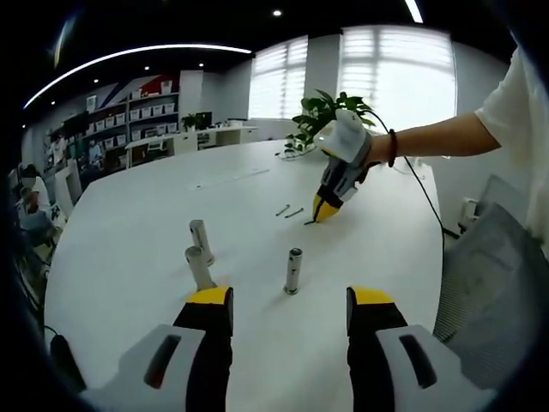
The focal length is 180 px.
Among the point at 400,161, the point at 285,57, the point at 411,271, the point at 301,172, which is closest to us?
the point at 411,271

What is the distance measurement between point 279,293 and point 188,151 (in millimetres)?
2956

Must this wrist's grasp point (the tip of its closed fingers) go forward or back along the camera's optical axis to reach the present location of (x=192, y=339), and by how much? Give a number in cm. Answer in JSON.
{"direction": "back", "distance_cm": 6.6}

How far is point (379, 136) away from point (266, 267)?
275 mm

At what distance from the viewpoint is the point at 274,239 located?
29.5 cm

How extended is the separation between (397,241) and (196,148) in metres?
3.006

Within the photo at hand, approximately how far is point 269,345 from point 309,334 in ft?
0.138

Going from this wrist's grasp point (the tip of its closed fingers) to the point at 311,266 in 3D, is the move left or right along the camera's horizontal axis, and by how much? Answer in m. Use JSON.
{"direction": "right", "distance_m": 0.032}

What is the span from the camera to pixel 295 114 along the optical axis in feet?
9.842

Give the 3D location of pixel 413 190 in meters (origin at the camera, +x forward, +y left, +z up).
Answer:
(0.583, -0.495, 0.071)

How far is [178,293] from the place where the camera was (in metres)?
0.179

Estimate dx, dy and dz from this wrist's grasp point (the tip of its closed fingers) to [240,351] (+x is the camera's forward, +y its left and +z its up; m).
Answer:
(0.015, 0.048, -0.078)

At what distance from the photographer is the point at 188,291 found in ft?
0.606

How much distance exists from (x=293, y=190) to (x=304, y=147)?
0.413 metres

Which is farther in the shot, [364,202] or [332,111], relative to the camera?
[332,111]

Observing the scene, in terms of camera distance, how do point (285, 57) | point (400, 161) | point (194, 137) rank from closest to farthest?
point (400, 161) → point (194, 137) → point (285, 57)

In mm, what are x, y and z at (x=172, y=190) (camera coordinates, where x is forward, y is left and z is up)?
(440, 321, 51)

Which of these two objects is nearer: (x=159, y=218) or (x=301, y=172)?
(x=159, y=218)

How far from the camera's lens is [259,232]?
0.308 metres

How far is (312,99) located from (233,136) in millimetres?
2756

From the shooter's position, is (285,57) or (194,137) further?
(285,57)

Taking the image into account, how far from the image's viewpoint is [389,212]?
0.407 meters

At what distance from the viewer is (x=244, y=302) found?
0.608 feet

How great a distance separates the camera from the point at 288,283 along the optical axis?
7.75 inches

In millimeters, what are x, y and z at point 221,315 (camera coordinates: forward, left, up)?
(71, 31, -50)

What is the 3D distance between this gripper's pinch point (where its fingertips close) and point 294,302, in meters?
0.090

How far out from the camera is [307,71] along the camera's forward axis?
7.933 ft
